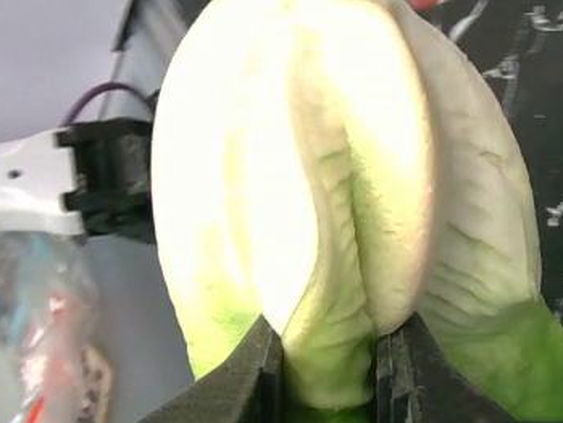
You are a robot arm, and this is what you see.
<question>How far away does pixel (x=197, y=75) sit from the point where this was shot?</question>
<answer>14 centimeters</answer>
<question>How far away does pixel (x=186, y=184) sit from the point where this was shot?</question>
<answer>14 centimeters</answer>
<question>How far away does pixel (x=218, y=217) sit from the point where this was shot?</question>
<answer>13 centimeters</answer>
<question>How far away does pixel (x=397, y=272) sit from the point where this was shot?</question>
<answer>12 centimeters</answer>
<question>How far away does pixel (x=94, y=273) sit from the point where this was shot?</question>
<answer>88 centimeters</answer>
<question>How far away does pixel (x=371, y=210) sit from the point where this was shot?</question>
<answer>12 centimeters</answer>
